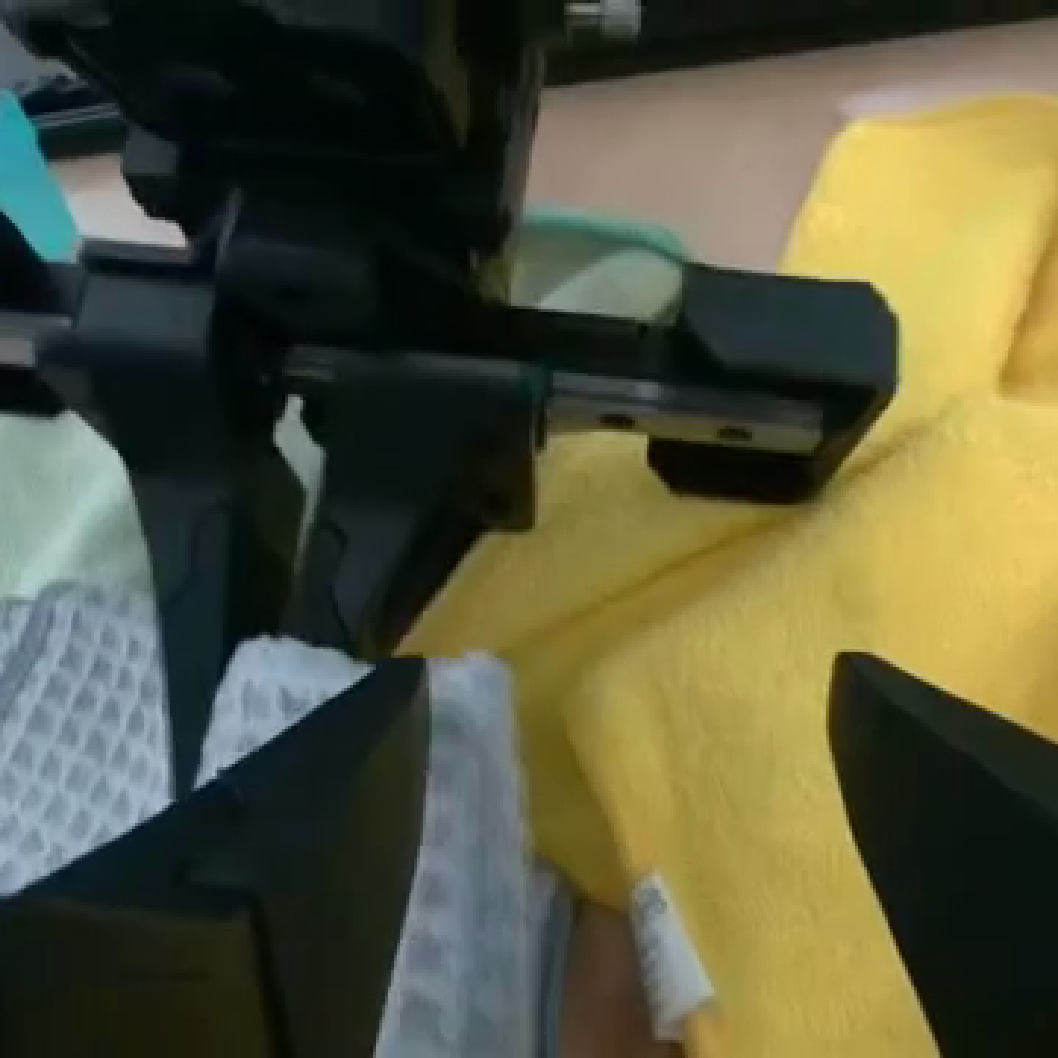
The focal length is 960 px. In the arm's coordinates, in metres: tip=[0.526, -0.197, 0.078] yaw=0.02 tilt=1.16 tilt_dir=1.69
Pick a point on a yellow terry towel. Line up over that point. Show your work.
Yellow terry towel: pixel (1012, 559)
Where the gripper would land: (696, 920)
Gap right in the picture: about 0.062 m
Gap up in the picture: about 0.050 m
Picture right, in the arm's axes = (cos(yaw), sin(yaw)) = (cos(0.02), sin(0.02)) = (1.000, 0.020)
Picture up, in the arm's axes = (-sin(yaw), cos(yaw)) = (-0.020, 1.000)
Move = gap right * picture right + gap up * picture up = 0.062 * (1.000, 0.020) + 0.050 * (-0.020, 1.000) = (0.061, 0.051) m
New position = tip + move = (0.526, -0.197) + (0.061, 0.051) = (0.587, -0.146) m
Distance to move = sqrt(0.061^2 + 0.051^2) = 0.080 m
Already lined up (within 0.02 m)? 0.080 >= 0.02, so no
